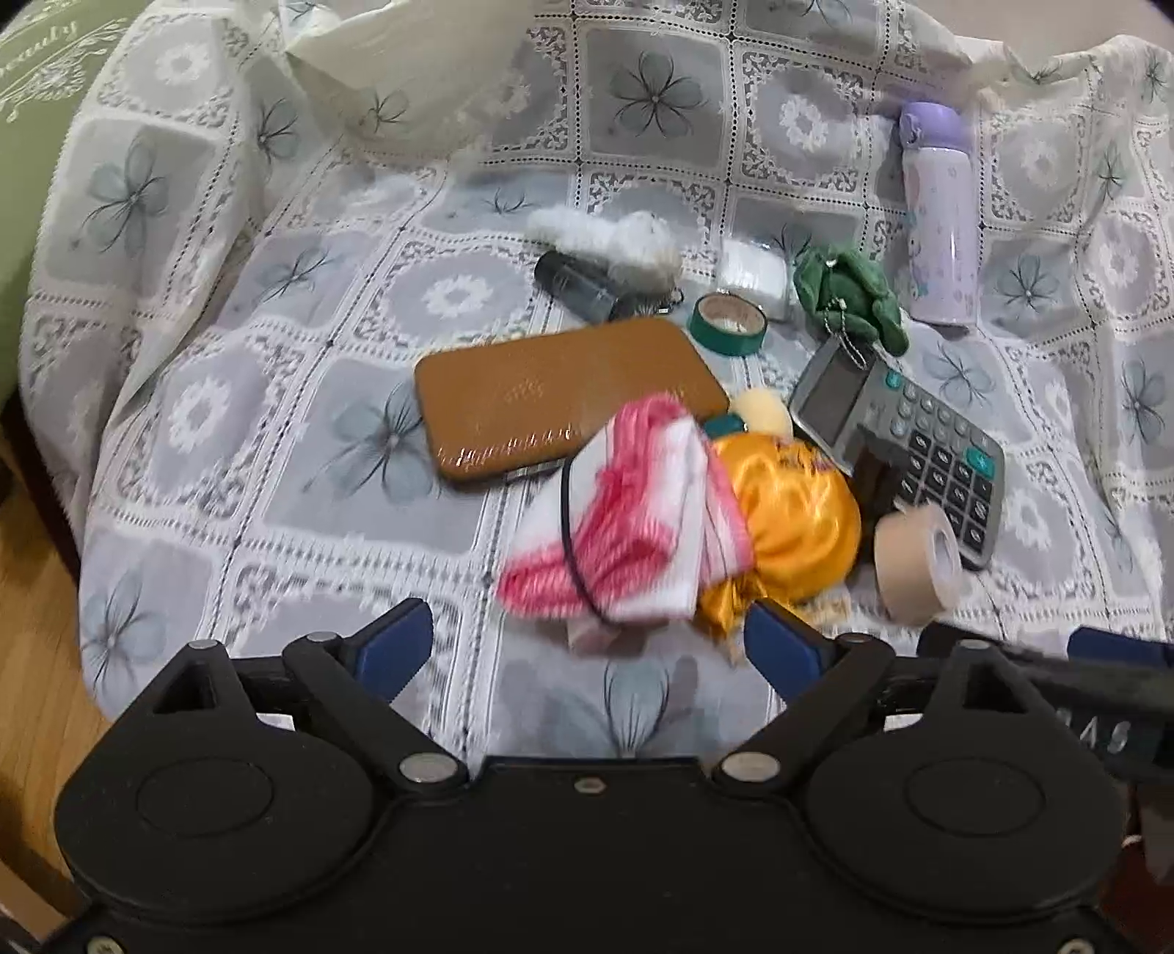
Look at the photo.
Input: If this photo were rotated 90 degrees clockwise, would the green tape roll at 727,326 end up above or below the beige tape roll at 915,548?
Output: above
Input: Suppose the calculator moved straight down the image without any sideways drift. Would it end up in the left half of the frame?
Output: no
Input: Could the gripper sweep through the whole right half of the photo and hit the calculator?
Output: yes
Input: If I drag the green tape roll at 727,326 straight toward the beige tape roll at 915,548, which way does it move in the image, left or right?
Output: right
